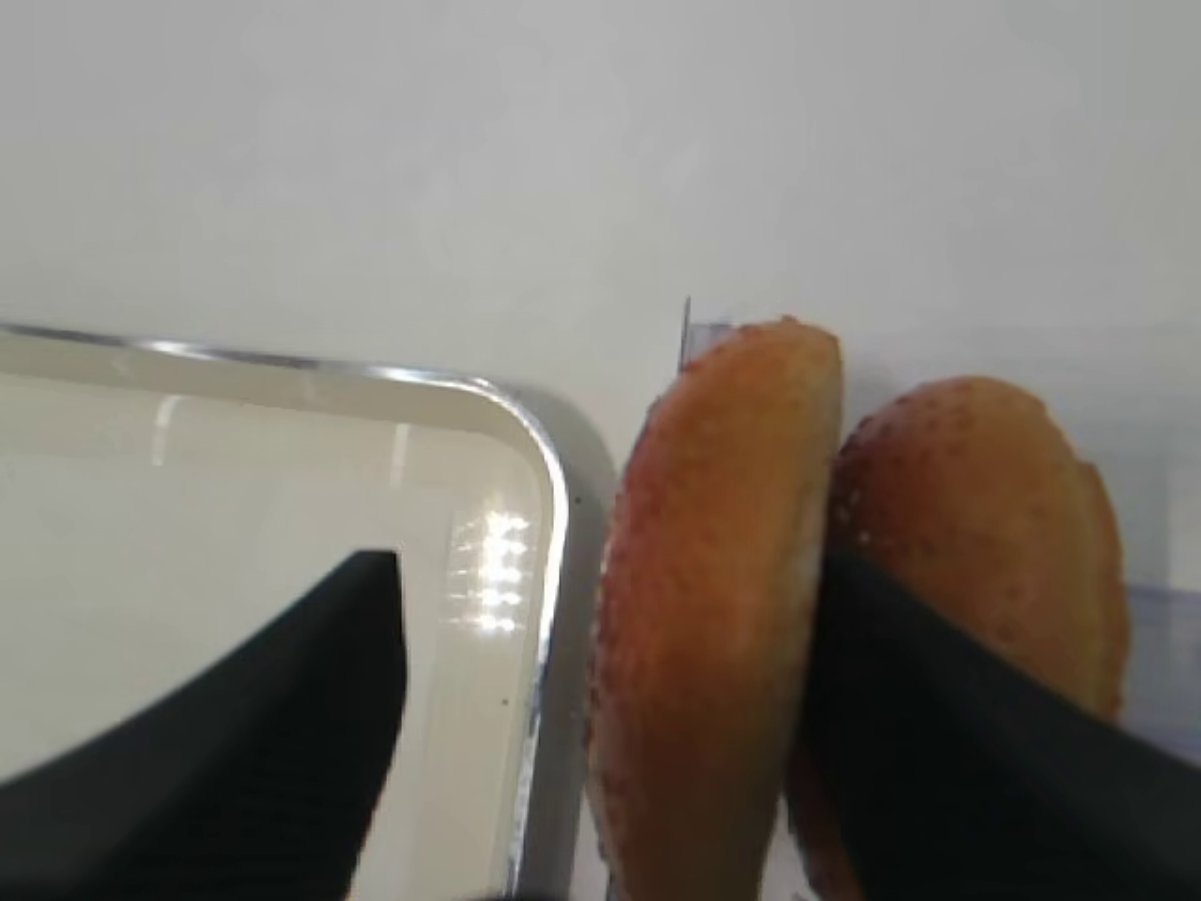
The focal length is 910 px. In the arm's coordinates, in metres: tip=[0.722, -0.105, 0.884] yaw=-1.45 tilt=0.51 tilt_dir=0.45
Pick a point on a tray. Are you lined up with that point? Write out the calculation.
Tray: at (184, 483)
Going straight down, the gripper lands at: (602, 609)
Error right in the picture ≈ -0.125 m
Error up in the picture ≈ 0.020 m
Picture right, in the arm's axes = (cos(yaw), sin(yaw)) = (cos(-1.45), sin(-1.45)) = (0.121, -0.993)
Picture up, in the arm's axes = (-sin(yaw), cos(yaw)) = (0.993, 0.121)
Move = error right · picture right + error up · picture up = -0.125 · (0.121, -0.993) + 0.020 · (0.993, 0.121) = (0.005, 0.127) m
New position = tip + move = (0.722, -0.105) + (0.005, 0.127) = (0.727, 0.022) m
Distance to move = √(0.005² + 0.127²) = 0.127 m
Lined up (within 0.02 m)? 0.127 ≥ 0.02, so no
